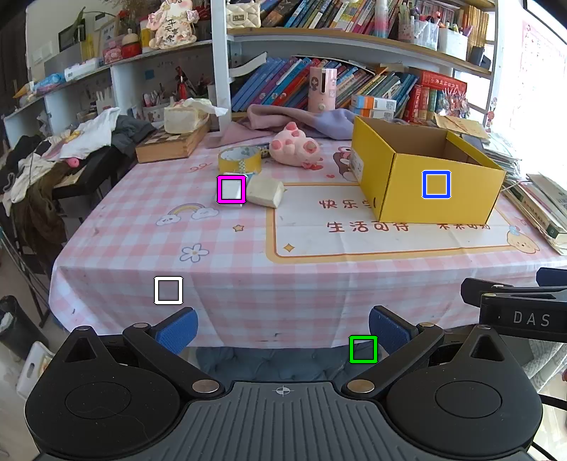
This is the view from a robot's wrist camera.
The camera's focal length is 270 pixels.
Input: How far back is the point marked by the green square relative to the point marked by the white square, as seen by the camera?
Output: 59.3 cm
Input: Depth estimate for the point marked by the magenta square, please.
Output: 40.8 cm
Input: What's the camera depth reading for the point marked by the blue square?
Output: 35.0 cm
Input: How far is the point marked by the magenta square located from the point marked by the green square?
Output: 81.0 cm
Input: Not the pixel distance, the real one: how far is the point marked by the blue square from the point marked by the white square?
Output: 42.0 cm
